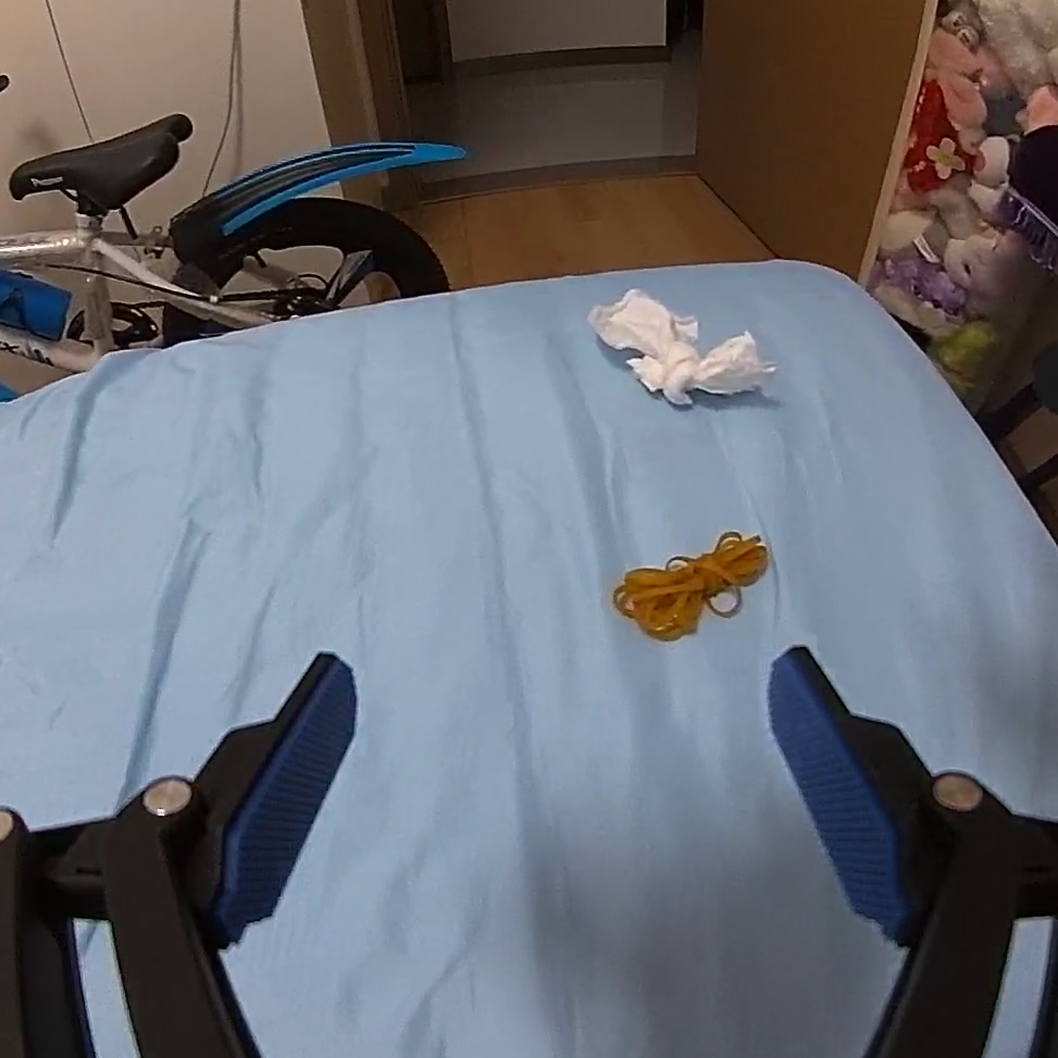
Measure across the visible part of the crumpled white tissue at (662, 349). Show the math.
Real size ≈ 11.3 cm
Endpoints: (587, 320), (758, 388)
Size in the image = √((758 − 587)² + (388 − 320)²) = 184 px
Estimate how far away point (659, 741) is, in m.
0.267
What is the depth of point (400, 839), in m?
0.244
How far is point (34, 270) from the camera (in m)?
0.666
